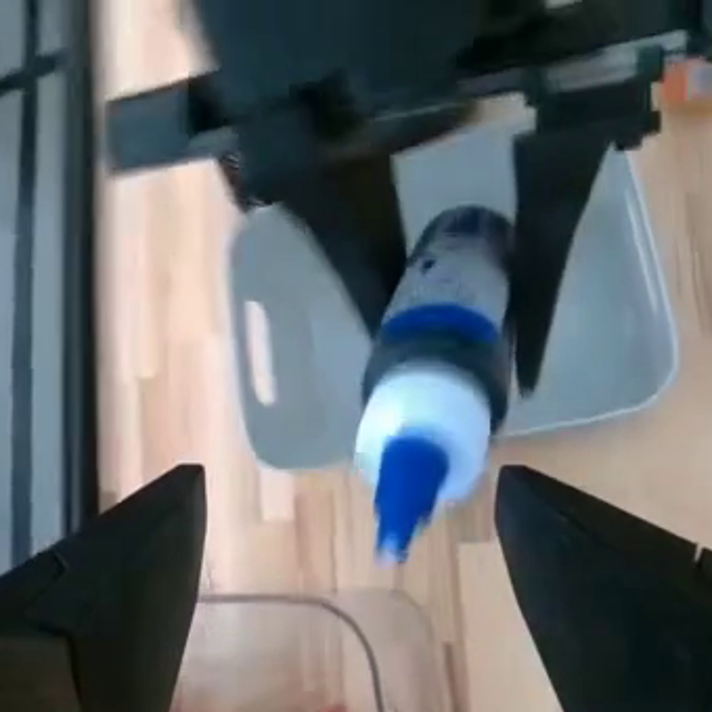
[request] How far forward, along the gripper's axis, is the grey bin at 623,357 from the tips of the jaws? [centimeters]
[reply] 22.4 centimetres
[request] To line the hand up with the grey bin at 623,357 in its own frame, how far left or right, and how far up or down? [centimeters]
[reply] 15.3 centimetres right, 4.7 centimetres down
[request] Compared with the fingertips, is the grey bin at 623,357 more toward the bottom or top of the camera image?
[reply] top
